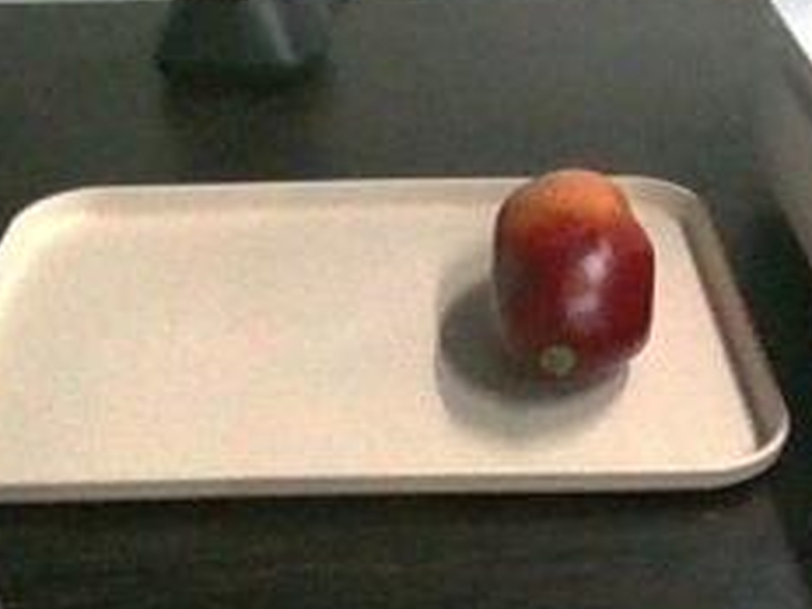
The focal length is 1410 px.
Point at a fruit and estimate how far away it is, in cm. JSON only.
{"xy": [568, 274], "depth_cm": 48.0}
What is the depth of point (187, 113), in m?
0.735
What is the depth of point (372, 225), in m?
0.618
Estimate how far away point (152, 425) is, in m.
0.491
